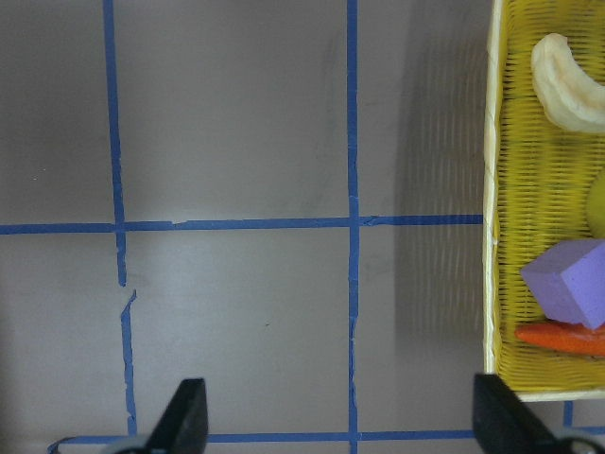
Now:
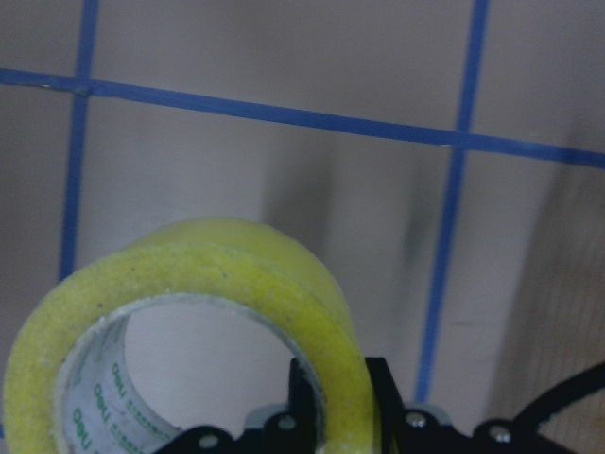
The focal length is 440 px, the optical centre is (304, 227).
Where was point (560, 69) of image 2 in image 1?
out of view
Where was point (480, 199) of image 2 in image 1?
[371, 19]
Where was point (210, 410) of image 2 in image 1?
[220, 189]
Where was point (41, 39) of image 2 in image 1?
out of view
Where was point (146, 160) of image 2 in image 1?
[153, 29]
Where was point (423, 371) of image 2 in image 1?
[354, 140]
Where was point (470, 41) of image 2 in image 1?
out of view
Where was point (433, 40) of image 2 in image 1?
out of view
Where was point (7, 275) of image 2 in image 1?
[76, 121]
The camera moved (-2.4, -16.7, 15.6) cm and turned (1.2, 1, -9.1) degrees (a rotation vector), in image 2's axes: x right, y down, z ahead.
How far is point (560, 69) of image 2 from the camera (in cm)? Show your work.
In image 1: out of view, so can't triangulate
Depth by eye ~ 27.8 cm
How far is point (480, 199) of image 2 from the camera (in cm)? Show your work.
In image 1: (371, 19)
Lens distortion: small
Without the rotation = (371, 19) rotated by (-1.2, -1, 9.1) degrees = (394, 43)
Shift in y = 43 - 199 = -156 px
Pixels from centre = 43 - 227 = -184 px
Depth = (focal length * move down - pixels from centre * move ahead) / shift = (440 * (-16.7) - (-184) * 15.6) / (-156) = (-7348 - (-2870.4)) / (-156) = -4477.6 / (-156) = 28.7 cm
